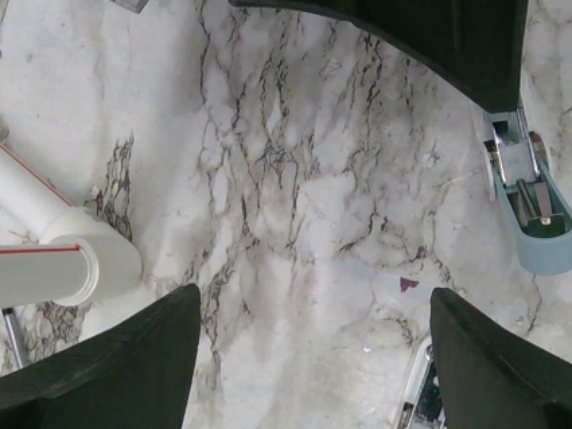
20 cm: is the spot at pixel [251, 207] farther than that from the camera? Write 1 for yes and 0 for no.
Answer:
1
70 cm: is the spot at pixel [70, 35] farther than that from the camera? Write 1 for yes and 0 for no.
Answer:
0
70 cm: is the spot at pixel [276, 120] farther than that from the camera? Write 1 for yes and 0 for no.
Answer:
0
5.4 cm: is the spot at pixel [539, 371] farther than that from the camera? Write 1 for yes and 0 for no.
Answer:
1
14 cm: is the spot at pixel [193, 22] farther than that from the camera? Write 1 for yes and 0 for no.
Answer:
1
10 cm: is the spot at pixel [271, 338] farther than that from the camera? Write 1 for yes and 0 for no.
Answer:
1
